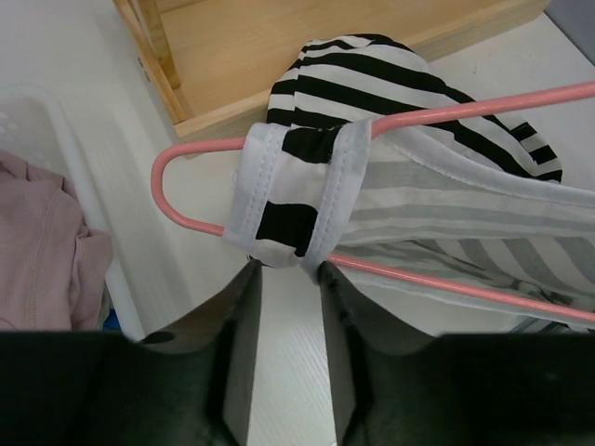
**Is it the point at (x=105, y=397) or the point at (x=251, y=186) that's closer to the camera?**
It's the point at (x=105, y=397).

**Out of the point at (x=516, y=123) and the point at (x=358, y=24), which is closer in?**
The point at (x=516, y=123), it seems.

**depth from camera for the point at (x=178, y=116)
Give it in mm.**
Maybe 389 millimeters.

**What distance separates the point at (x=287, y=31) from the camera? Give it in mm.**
500 millimeters.

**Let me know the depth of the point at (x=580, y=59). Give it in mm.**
It's 542 millimeters away.

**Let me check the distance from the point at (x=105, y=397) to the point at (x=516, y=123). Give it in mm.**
Looks like 506 millimeters.

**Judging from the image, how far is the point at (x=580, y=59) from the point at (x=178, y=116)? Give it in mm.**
I'd say 591 millimeters.

